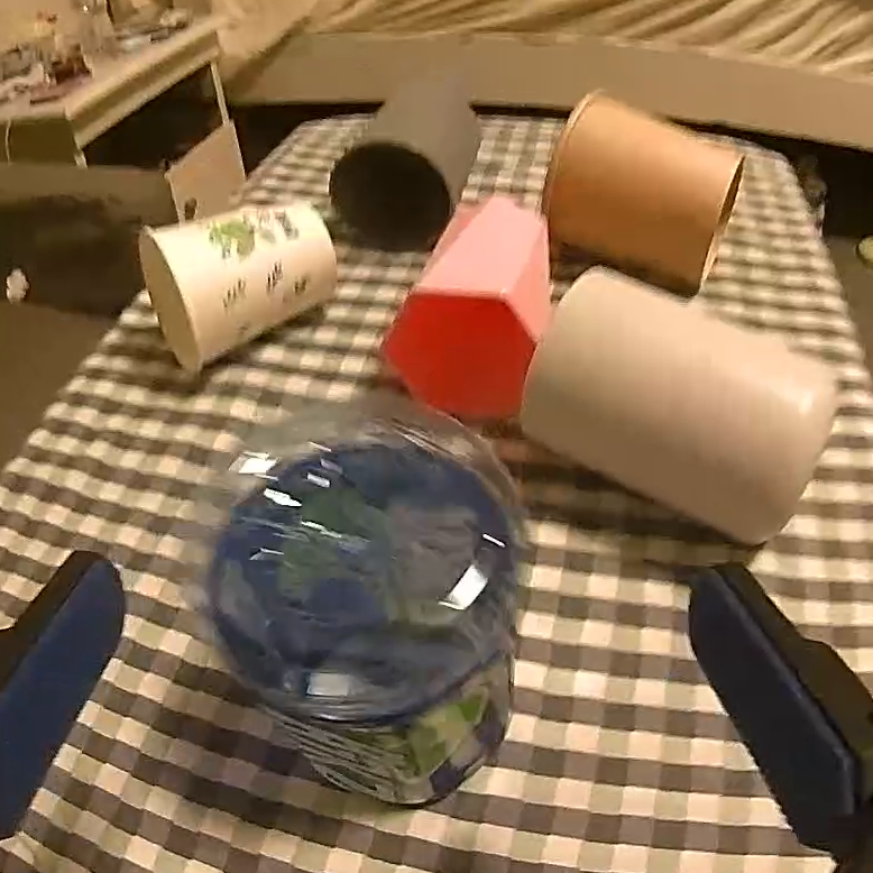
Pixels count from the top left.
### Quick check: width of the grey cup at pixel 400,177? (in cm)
6.4 centimeters

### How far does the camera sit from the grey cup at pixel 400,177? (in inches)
14.3 inches

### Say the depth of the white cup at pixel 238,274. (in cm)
29.6 centimeters

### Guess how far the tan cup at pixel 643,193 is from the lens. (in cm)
31.0 centimeters

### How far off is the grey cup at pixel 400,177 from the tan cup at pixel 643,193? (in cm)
12.9 centimeters

